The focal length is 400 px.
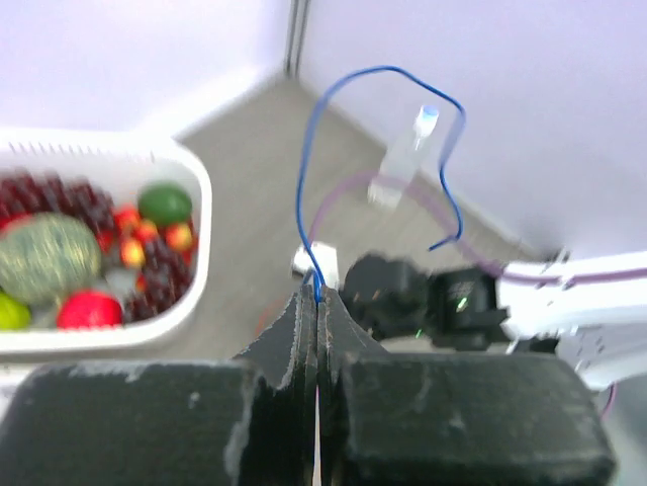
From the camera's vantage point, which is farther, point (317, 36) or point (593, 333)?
point (317, 36)

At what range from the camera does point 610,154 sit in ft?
2.067

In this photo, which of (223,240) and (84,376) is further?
(223,240)

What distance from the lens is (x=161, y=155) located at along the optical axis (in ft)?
1.839

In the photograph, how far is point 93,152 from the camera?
55.0 centimetres

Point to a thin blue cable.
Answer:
[301, 182]

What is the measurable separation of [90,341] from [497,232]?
2.355ft

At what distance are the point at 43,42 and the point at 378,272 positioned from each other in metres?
0.514

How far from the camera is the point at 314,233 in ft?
2.332

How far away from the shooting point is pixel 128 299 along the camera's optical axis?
55.6 centimetres

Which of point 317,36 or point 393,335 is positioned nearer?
point 393,335

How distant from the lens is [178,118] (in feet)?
2.538

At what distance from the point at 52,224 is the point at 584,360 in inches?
27.00

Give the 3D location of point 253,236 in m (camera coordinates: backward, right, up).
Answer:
(-0.685, -0.123, 0.015)

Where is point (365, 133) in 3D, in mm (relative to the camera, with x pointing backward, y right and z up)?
(-859, 89, 242)

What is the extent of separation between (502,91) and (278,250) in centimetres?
47.2

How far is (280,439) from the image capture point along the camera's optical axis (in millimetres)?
54

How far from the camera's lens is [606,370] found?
0.459m
